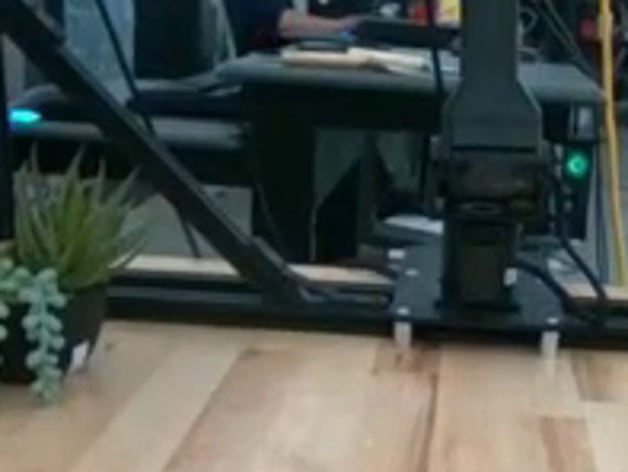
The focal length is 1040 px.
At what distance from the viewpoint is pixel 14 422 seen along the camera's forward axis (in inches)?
23.90

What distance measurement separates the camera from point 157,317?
78.9 cm

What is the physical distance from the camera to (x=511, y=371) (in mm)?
697

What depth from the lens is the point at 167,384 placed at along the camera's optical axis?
2.181 ft

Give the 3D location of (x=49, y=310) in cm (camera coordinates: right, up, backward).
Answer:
(-15.1, -4.6, -62.6)

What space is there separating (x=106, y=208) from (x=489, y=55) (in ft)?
0.935

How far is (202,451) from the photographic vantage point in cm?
56.8

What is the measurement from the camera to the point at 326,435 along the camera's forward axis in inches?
23.11

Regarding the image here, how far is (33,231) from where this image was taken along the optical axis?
25.83 inches

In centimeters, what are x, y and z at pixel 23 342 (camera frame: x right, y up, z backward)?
(-16.9, -6.6, -63.8)

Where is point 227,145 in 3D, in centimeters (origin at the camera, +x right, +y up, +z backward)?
(-9.7, 10.4, -127.9)

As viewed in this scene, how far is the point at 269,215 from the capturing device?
4.263 ft

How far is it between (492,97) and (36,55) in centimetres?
31.5

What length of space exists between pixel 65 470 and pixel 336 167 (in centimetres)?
84.0

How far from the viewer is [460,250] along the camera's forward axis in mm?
755
